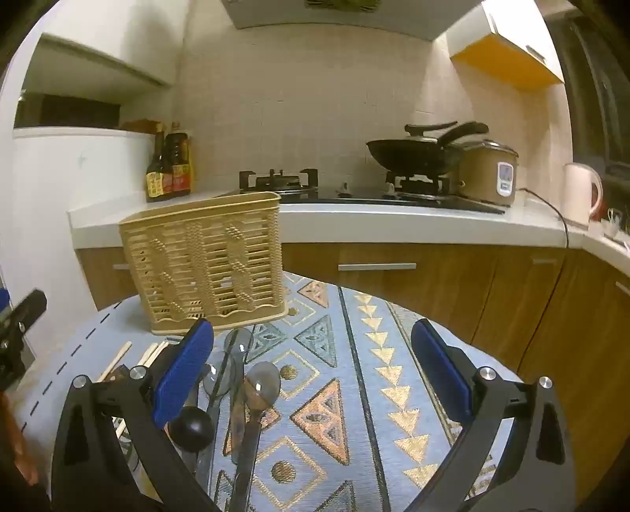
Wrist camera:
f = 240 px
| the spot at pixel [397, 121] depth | 84.6 cm. |
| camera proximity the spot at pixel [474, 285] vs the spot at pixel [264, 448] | The spot at pixel [264, 448]. |
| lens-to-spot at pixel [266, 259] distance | 26.1 cm. |
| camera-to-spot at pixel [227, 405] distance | 17.0 cm. |
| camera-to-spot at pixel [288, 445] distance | 13.9 cm. |
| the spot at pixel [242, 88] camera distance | 78.0 cm. |
